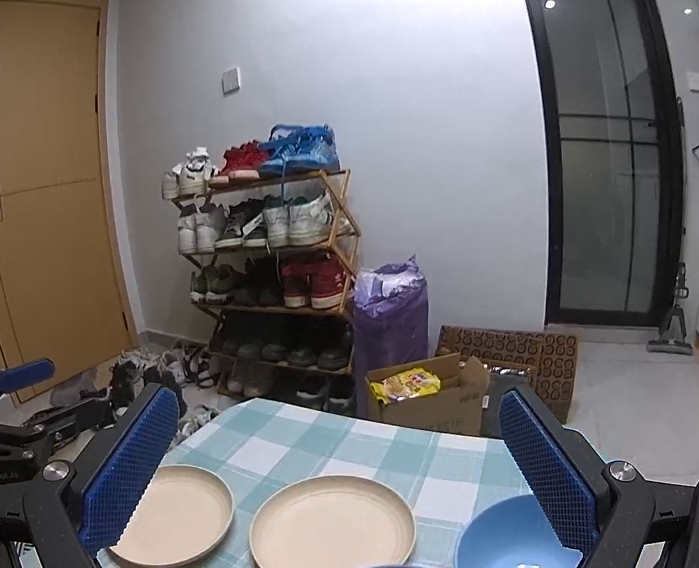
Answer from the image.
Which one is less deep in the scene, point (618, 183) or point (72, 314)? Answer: Point (618, 183).
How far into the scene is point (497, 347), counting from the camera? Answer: 1.24 meters.
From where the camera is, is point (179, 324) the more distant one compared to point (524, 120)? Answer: Yes.
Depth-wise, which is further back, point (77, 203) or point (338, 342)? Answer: Point (77, 203).
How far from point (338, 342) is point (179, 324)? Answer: 1.15 meters.
